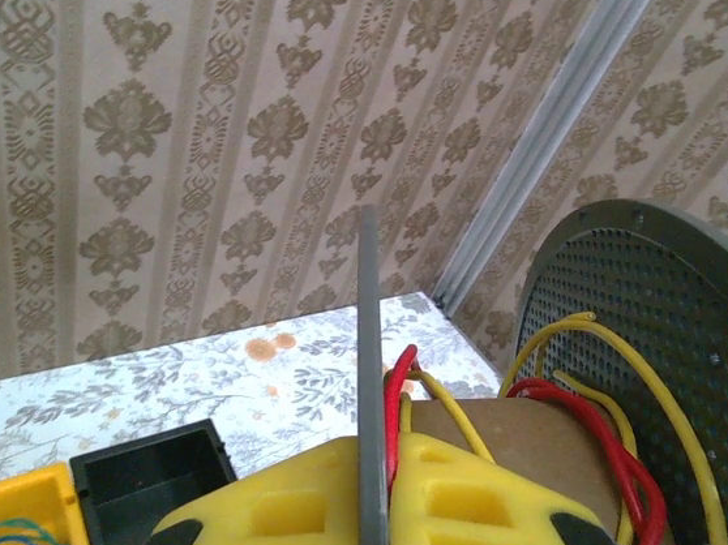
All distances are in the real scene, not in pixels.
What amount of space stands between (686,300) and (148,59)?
1.353 ft

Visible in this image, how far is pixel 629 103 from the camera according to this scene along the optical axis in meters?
0.664

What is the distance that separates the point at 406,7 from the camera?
1.614ft

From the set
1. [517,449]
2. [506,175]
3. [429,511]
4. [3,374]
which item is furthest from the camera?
[506,175]

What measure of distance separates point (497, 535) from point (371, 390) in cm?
2.3

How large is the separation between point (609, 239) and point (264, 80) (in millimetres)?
403

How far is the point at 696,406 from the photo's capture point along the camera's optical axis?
9.9cm

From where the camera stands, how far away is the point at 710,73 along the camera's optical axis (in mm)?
592

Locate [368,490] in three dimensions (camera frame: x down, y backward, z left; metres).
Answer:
(0.026, -0.061, -0.001)

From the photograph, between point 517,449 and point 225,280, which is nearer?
point 517,449

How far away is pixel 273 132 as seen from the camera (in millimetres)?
507

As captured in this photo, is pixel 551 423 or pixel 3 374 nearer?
pixel 551 423

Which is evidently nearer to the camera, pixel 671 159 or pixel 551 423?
pixel 551 423

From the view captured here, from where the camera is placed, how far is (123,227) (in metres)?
0.483

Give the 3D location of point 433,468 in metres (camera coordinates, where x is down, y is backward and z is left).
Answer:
(0.029, -0.076, -0.010)

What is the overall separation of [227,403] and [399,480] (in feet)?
1.826

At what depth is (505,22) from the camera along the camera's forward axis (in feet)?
1.903

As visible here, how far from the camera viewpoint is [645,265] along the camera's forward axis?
0.114m

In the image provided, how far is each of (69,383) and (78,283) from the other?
0.399 feet

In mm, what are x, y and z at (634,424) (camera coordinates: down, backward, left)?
(36, -118, -64)

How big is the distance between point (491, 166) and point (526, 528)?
2.453 ft

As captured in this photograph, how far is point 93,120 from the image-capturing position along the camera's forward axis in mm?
402

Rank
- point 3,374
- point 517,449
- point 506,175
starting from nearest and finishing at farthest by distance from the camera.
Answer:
point 517,449
point 3,374
point 506,175
